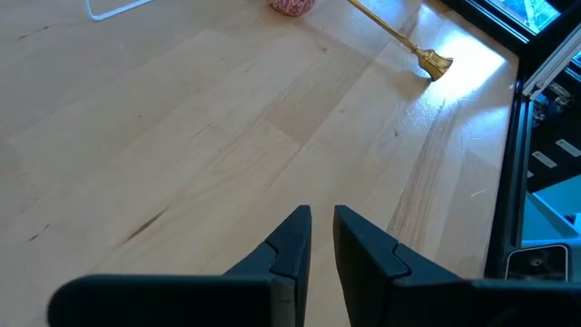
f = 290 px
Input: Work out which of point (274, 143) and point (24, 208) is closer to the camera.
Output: point (24, 208)
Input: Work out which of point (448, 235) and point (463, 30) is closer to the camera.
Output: point (448, 235)
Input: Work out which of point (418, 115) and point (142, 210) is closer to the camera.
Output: point (142, 210)
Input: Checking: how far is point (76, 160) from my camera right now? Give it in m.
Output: ~0.18 metres
